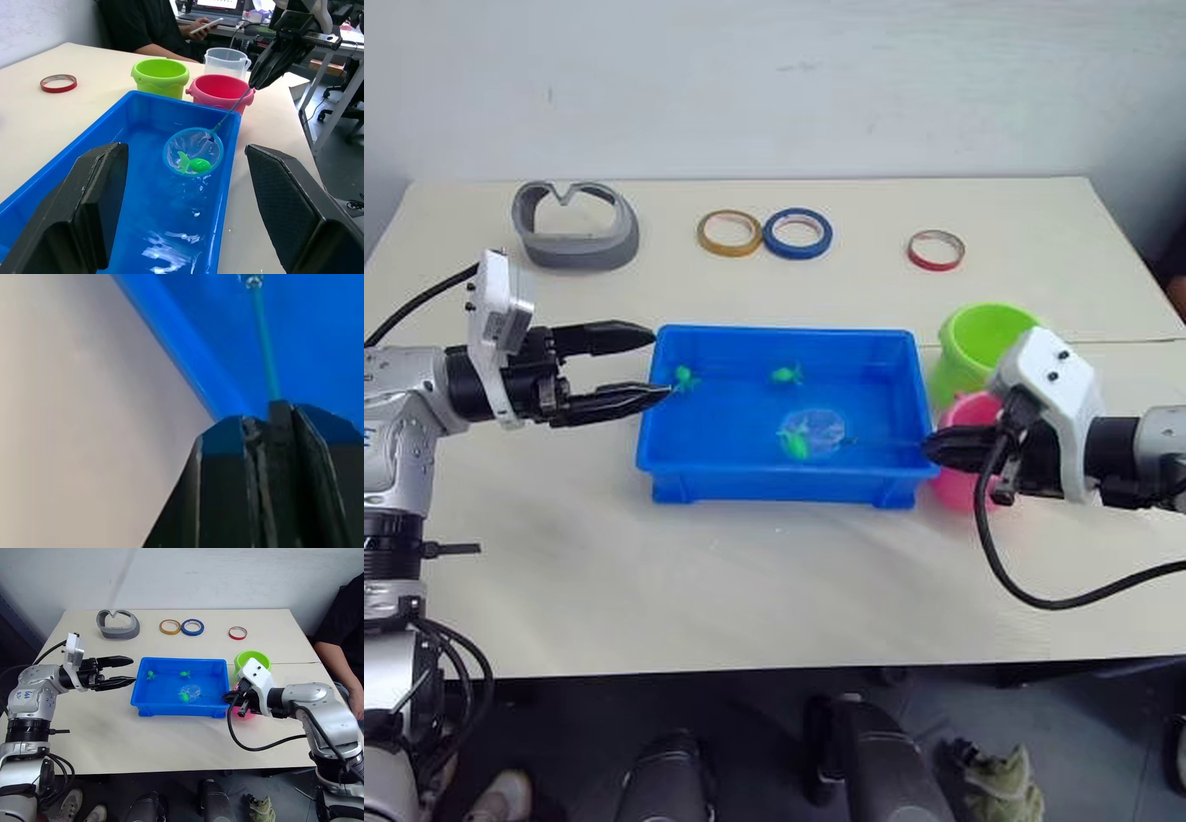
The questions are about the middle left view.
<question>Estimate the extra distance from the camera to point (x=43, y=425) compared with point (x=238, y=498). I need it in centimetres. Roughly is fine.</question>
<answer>The depth of point (x=43, y=425) minus the depth of point (x=238, y=498) comes out to 18 centimeters.</answer>
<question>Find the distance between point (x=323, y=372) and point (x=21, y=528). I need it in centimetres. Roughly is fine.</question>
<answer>The actual distance between point (x=323, y=372) and point (x=21, y=528) is close to 14 centimeters.</answer>
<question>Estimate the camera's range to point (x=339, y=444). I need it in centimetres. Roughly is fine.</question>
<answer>From where the picture was taken, point (x=339, y=444) is about 7 centimeters away.</answer>
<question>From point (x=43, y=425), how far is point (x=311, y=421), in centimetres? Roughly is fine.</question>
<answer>distance from point (x=43, y=425) to point (x=311, y=421) is roughly 18 centimeters</answer>
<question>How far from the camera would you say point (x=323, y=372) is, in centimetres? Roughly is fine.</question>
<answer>From the viewpoint of this photo, point (x=323, y=372) is 22 centimeters away.</answer>
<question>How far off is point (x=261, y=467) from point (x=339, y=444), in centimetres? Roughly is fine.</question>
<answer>Going straight from point (x=339, y=444) to point (x=261, y=467) covers 1 centimeter.</answer>
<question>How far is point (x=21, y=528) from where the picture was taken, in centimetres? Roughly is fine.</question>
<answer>Measured from the camera, point (x=21, y=528) is 23 centimeters away.</answer>
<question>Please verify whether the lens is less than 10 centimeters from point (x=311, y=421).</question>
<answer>yep</answer>
